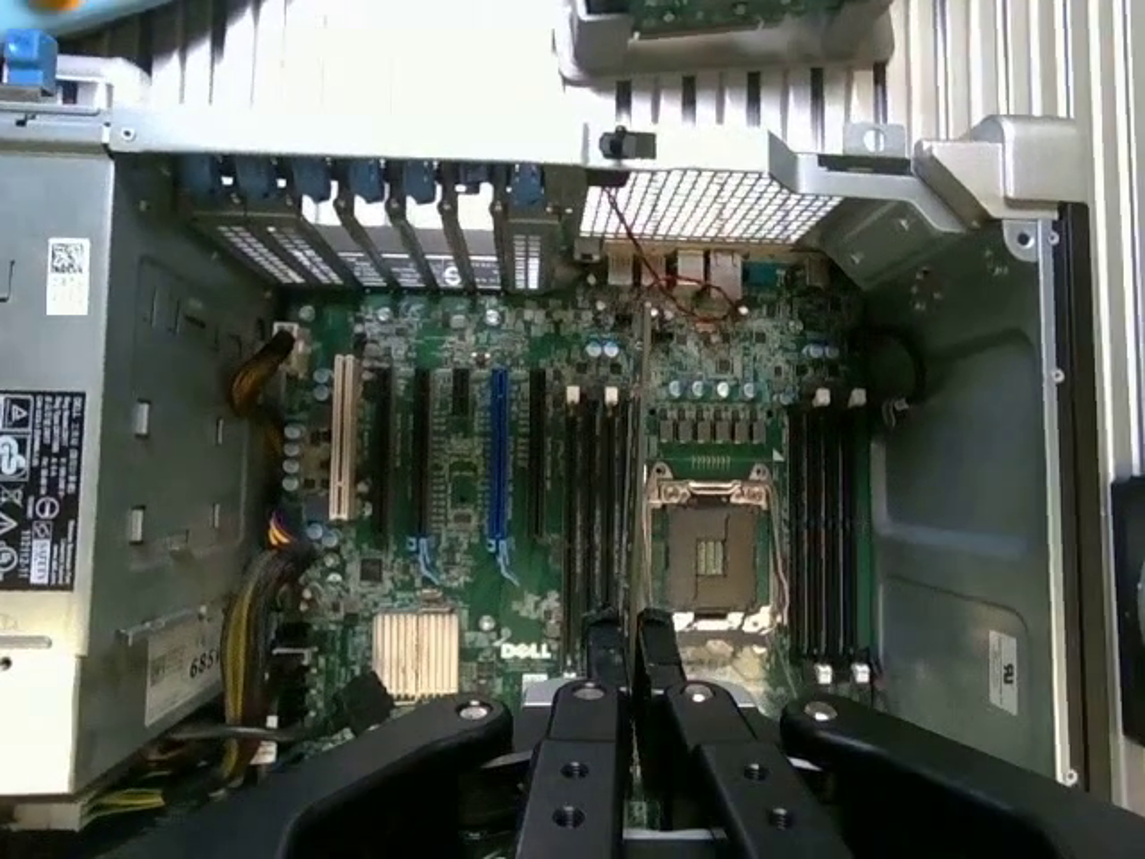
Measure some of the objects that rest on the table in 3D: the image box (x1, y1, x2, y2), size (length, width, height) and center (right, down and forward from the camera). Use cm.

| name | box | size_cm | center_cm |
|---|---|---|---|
| black plastic object | [862, 327, 929, 406] | [4.7, 0.8, 5.8] | [16.9, -3.3, 37.6] |

